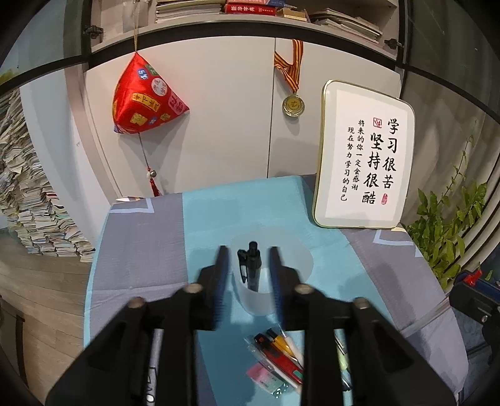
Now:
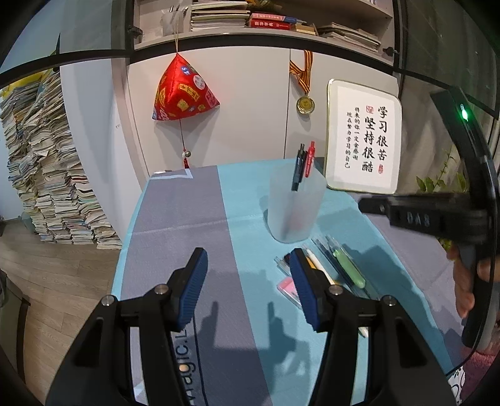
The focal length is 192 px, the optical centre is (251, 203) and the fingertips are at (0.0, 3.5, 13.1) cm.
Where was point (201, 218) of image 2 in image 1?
[160, 276]
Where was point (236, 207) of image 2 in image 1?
[200, 261]
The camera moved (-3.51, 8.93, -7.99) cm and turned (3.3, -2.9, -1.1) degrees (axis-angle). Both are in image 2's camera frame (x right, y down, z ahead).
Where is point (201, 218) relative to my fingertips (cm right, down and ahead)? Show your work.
Match in image 1: (160, 276)
Lens distortion: too large to triangulate
Depth by eye ≈ 31.3 cm
Right of the camera ≈ -8.3 cm
Down from the camera ≈ 2.4 cm
Offset = (right, down, depth) − fingertips = (-8.3, 2.4, 31.3) − (0.0, 3.5, 13.1) = (-8.3, -1.1, 18.2) cm
Between the fingers? no
